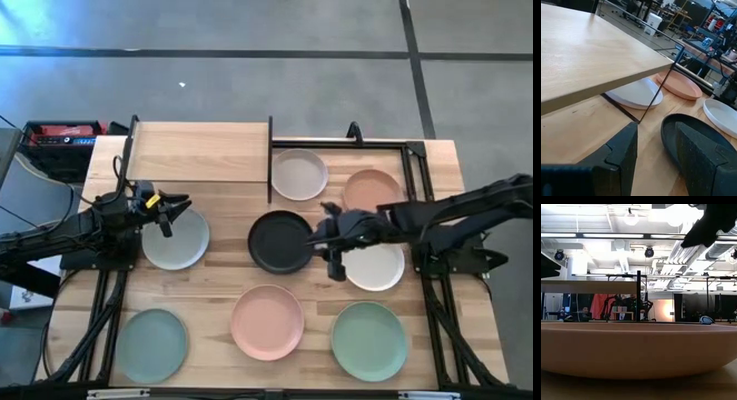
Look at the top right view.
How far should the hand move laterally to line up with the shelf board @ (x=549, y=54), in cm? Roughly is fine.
left: 9 cm
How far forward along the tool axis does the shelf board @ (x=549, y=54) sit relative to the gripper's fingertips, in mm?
54 mm
